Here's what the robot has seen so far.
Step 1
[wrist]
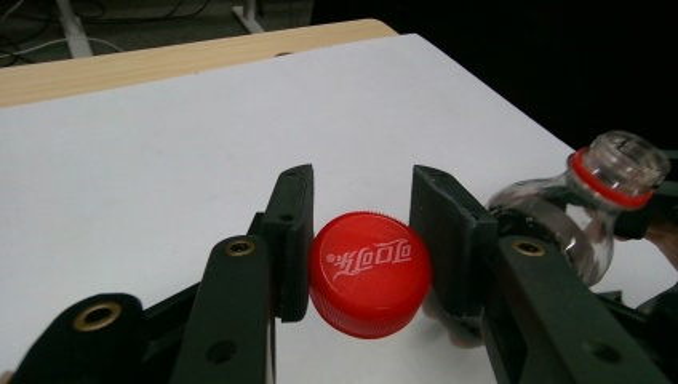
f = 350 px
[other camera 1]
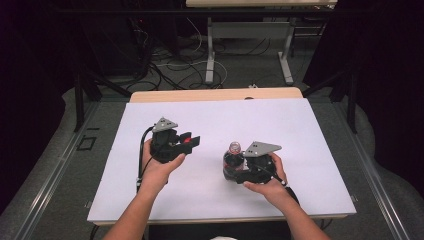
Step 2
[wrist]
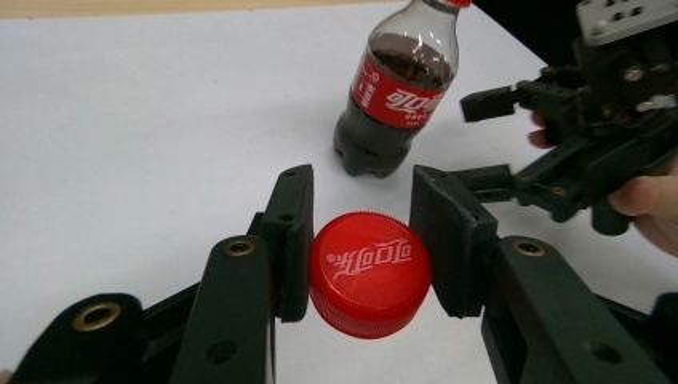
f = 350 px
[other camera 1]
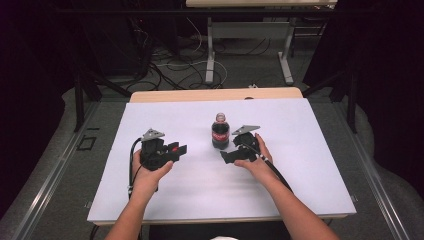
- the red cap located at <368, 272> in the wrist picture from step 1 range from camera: 3.4in
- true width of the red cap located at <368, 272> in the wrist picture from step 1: 1.2in
